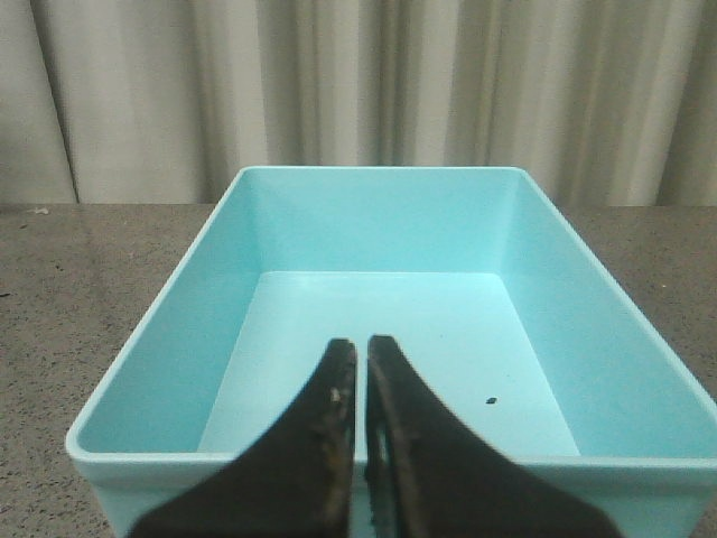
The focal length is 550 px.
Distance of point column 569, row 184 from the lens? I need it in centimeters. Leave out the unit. 69.1
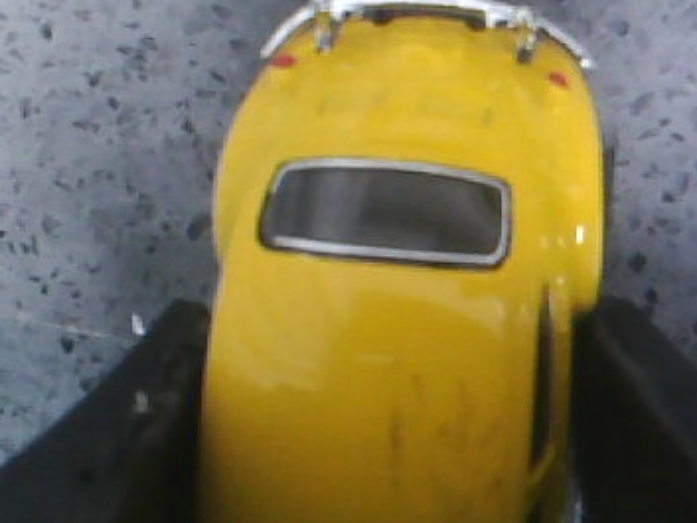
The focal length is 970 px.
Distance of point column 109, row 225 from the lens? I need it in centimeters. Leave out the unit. 14.3
